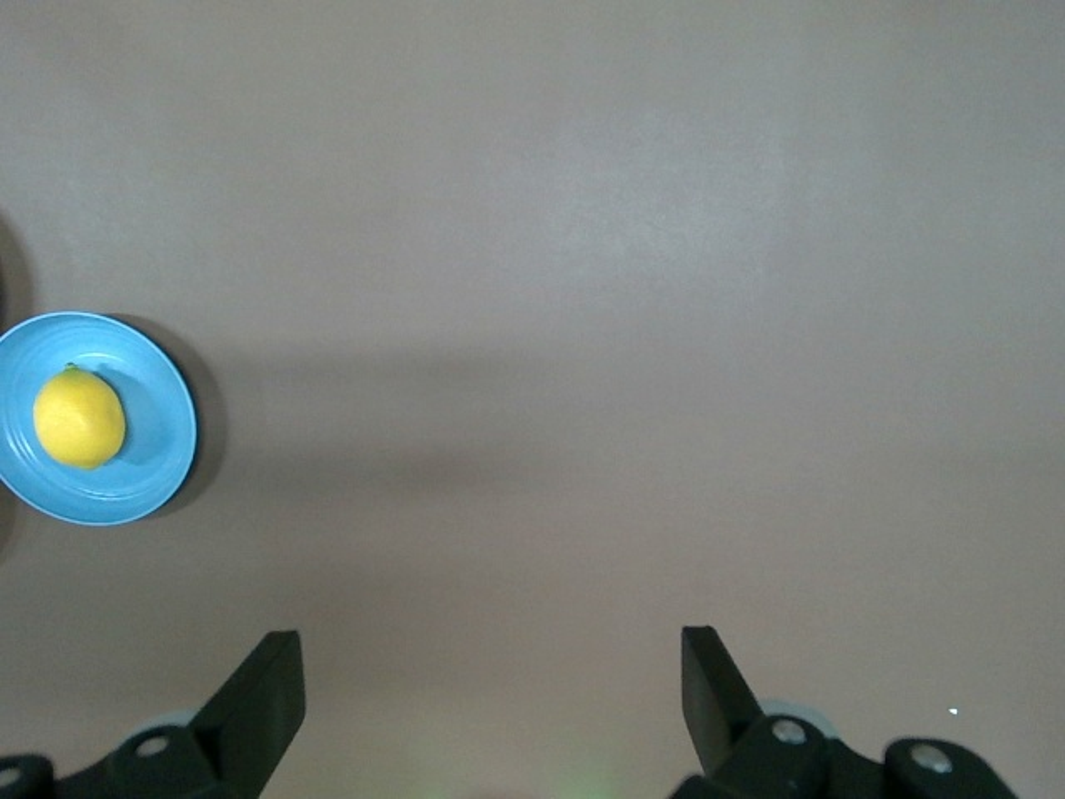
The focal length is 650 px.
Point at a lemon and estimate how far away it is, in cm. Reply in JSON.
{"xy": [77, 420], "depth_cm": 53.4}
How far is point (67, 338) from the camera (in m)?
0.573
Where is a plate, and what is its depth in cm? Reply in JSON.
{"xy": [160, 431], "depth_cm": 59.0}
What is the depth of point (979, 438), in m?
0.602
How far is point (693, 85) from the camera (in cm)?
54.3
